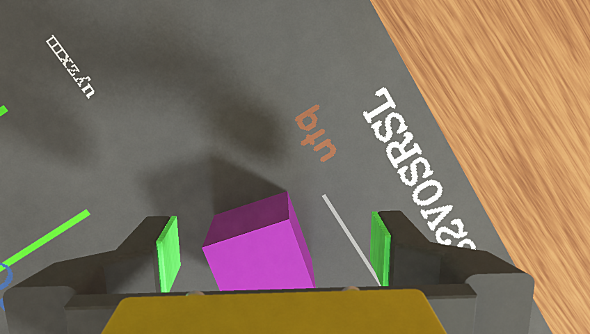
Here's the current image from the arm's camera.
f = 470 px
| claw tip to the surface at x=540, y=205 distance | 127 mm |
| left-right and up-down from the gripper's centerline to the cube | 6 mm to the left, then 9 mm down |
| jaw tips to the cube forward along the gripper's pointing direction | 12 mm |
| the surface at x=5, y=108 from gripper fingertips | 125 mm |
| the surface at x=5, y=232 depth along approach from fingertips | 46 mm |
